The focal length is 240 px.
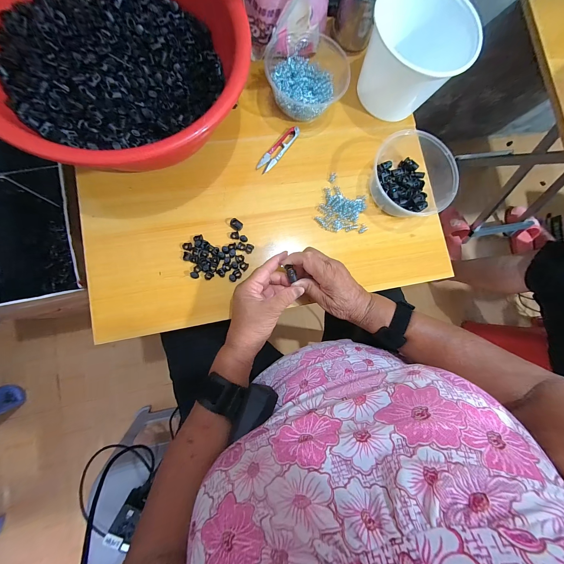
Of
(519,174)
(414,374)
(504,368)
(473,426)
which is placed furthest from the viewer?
(519,174)

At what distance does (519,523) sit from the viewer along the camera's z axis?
0.441 ft

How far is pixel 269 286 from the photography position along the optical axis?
0.372m

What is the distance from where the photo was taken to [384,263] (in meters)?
0.440

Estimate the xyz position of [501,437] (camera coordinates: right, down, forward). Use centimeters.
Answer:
(16.0, 11.3, 17.7)

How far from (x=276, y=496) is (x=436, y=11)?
2.038 feet

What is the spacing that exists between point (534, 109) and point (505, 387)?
139.3 cm

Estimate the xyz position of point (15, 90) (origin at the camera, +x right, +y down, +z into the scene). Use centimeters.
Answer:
(-34.1, -24.6, 30.9)

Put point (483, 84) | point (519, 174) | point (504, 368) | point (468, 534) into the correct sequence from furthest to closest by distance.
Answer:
1. point (483, 84)
2. point (519, 174)
3. point (504, 368)
4. point (468, 534)

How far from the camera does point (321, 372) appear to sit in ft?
0.987

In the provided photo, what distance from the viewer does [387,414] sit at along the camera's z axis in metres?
0.202

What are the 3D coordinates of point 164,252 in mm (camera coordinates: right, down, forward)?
(-186, -47, 380)

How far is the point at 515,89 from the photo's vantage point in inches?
35.08

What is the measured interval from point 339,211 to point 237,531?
0.406m

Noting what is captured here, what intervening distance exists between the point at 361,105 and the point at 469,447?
53.8 centimetres

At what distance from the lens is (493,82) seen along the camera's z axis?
0.865m

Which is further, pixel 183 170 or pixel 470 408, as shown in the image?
pixel 183 170

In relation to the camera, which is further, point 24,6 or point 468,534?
point 24,6

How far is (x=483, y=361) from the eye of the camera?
0.922 feet

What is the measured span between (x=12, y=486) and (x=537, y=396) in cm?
128.3

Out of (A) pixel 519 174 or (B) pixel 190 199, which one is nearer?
(B) pixel 190 199

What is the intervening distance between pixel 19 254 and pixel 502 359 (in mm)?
1097

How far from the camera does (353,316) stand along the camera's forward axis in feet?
1.123
